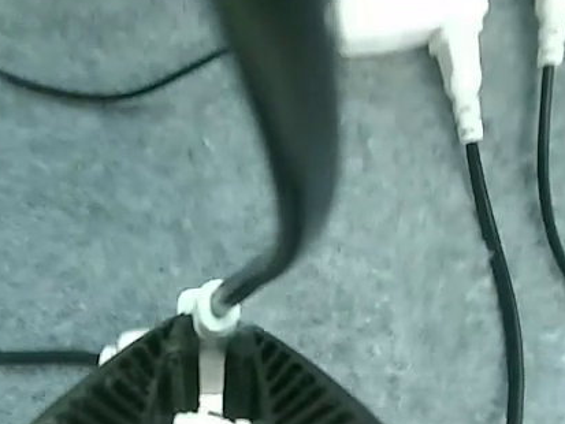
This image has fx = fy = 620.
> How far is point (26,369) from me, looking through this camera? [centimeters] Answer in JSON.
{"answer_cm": 22.4}
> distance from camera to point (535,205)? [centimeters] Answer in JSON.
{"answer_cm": 21.6}
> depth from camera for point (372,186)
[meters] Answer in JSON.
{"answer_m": 0.221}
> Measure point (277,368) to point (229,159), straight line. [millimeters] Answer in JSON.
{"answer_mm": 123}
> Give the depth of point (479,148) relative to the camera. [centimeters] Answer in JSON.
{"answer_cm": 21.5}
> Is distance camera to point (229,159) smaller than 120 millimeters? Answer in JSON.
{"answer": false}
